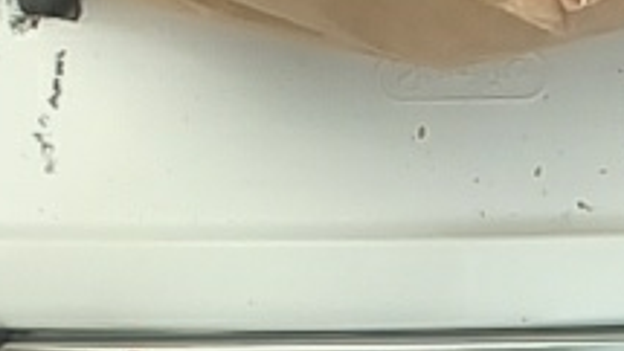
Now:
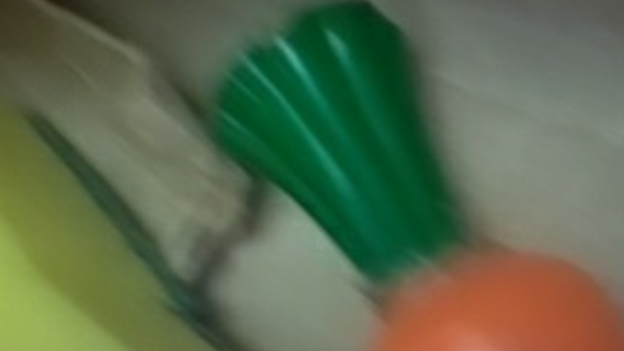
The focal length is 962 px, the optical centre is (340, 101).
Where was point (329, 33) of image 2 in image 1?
out of view
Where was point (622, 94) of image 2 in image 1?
out of view
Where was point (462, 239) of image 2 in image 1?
out of view
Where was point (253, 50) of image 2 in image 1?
out of view
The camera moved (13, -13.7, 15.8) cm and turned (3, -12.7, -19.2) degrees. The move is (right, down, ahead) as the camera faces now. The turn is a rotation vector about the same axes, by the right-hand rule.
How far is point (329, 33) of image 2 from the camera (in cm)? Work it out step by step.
In image 1: out of view, so can't triangulate
Estimated depth: about 10.3 cm
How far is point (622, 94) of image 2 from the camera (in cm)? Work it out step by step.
In image 1: out of view, so can't triangulate
Estimated depth: about 11.3 cm
